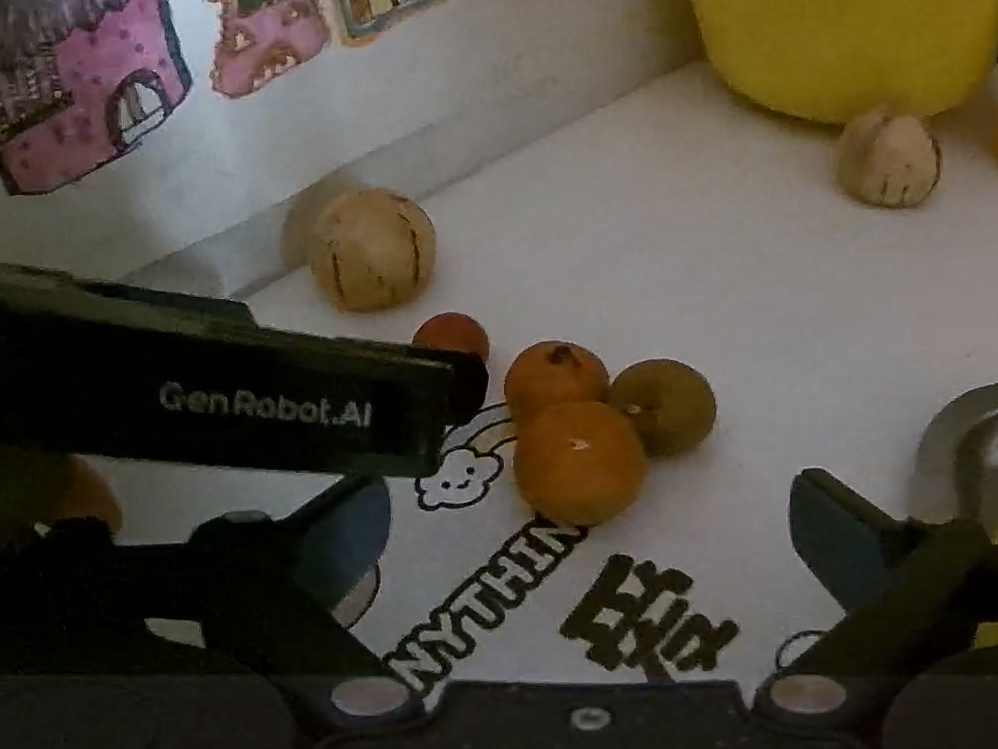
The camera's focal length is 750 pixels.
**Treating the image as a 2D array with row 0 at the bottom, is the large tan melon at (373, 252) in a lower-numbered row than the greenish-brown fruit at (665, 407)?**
No.

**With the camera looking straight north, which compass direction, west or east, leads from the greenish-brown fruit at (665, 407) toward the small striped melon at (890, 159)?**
East.

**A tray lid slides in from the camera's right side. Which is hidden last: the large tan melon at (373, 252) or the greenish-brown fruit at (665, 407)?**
The large tan melon.

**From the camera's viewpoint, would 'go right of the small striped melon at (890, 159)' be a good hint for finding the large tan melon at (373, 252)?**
No.

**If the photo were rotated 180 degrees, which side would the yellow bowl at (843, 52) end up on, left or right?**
Left.

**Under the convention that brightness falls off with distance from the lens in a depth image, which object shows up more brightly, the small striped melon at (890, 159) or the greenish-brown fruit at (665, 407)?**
The greenish-brown fruit.

